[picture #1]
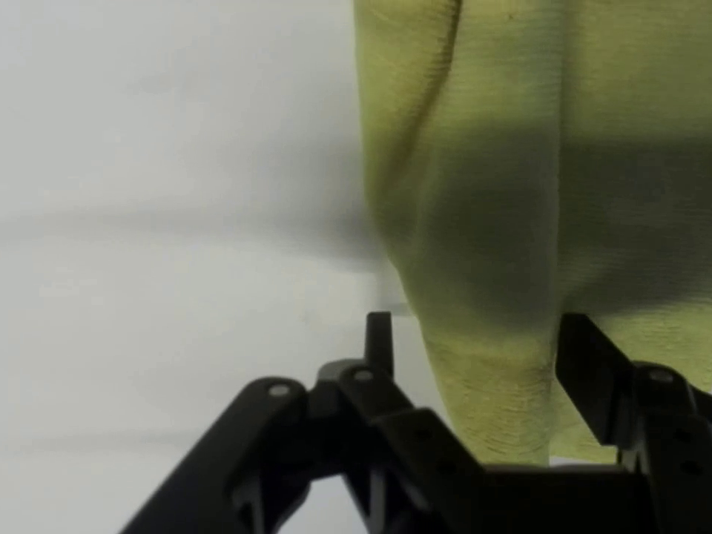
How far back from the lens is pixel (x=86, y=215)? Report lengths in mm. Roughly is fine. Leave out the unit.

188

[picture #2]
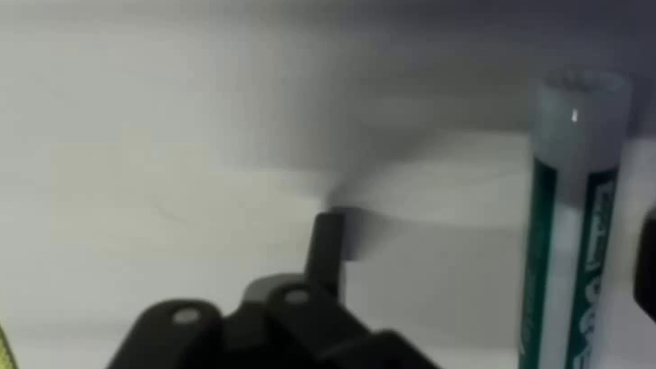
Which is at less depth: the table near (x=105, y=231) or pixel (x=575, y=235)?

pixel (x=575, y=235)

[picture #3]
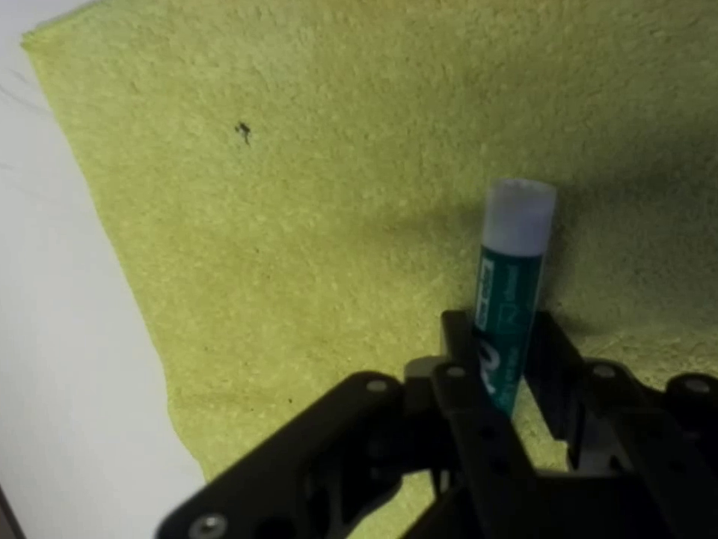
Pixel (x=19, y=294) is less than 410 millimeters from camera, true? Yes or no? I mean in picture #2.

Yes.

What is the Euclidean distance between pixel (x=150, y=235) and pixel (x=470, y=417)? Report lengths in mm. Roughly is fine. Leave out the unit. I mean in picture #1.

122

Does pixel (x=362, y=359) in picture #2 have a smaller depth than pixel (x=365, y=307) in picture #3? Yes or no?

Yes.

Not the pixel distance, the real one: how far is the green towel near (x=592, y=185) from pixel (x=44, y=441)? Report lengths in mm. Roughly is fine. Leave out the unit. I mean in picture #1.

236

